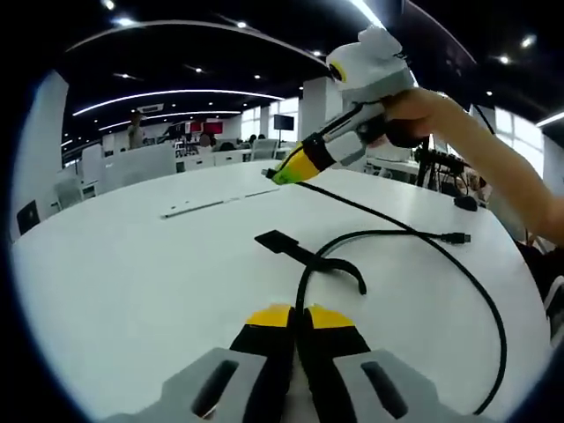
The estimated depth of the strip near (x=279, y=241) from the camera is 21.4 cm.
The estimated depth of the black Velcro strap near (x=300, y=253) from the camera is 19.3 cm.
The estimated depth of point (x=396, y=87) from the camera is 11.9 cm.
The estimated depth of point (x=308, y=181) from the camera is 53.4 cm.
